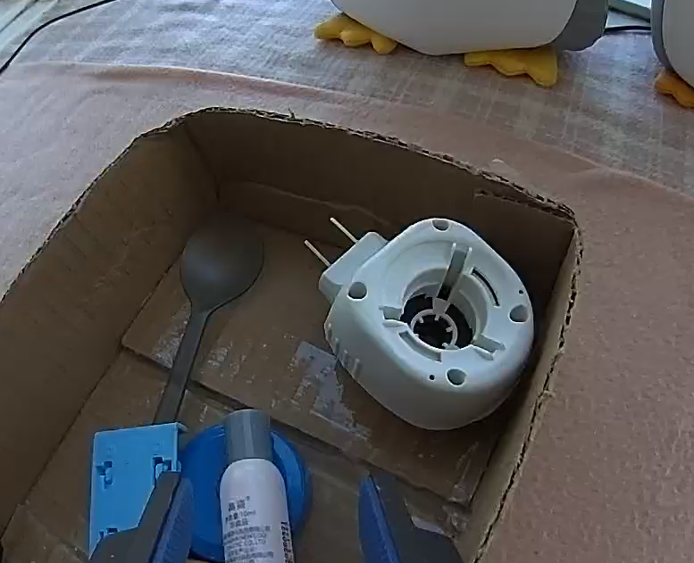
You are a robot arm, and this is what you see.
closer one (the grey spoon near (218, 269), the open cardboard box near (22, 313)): the open cardboard box
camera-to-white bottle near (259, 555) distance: 139mm
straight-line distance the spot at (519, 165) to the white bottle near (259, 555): 207mm
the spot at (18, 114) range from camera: 349mm
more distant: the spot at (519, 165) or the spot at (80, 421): the spot at (519, 165)
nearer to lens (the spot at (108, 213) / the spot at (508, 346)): the spot at (508, 346)
